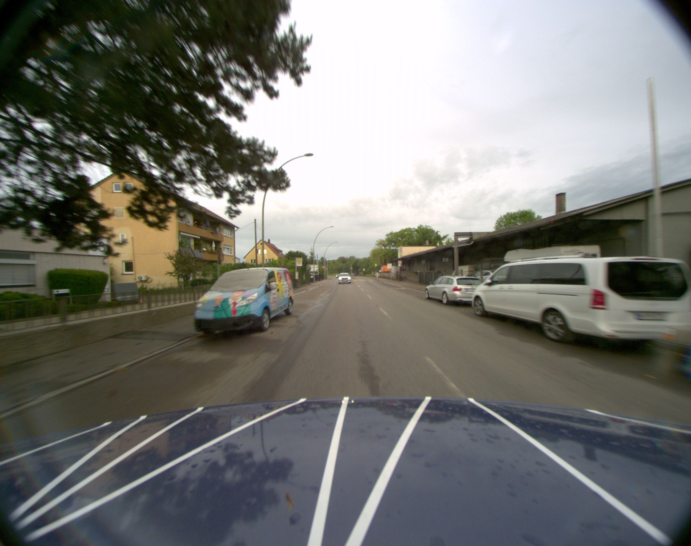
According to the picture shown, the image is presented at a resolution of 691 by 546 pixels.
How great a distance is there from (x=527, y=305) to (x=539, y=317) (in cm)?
43

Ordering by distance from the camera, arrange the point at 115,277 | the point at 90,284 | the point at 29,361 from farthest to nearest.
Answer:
the point at 115,277 > the point at 90,284 > the point at 29,361

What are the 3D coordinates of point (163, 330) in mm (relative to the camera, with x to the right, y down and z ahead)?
(-5565, 1674, 7369)

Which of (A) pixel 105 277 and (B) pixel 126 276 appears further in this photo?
(B) pixel 126 276

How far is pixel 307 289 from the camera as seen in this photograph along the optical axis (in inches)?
1009

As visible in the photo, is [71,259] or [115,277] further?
[115,277]

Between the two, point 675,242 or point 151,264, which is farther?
point 151,264

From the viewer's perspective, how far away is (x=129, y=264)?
2602cm

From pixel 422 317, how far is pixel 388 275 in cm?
4620

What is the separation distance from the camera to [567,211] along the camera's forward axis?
17.4m

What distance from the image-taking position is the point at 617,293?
4.39 m

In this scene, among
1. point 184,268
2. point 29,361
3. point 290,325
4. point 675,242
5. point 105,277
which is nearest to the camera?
point 29,361

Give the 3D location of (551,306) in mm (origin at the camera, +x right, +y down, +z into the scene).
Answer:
(4604, 694, 5453)

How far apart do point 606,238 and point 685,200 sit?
123 inches

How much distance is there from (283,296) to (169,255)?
73.7 ft

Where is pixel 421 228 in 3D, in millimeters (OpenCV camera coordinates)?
(20748, -13105, 67043)

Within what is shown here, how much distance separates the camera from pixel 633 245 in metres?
12.9

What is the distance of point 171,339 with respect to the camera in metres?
6.48

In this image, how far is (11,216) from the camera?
714 centimetres

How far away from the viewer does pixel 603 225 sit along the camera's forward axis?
14406mm

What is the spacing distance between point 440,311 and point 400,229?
210 feet

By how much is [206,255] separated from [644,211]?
3617 centimetres

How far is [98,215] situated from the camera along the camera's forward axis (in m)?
7.35
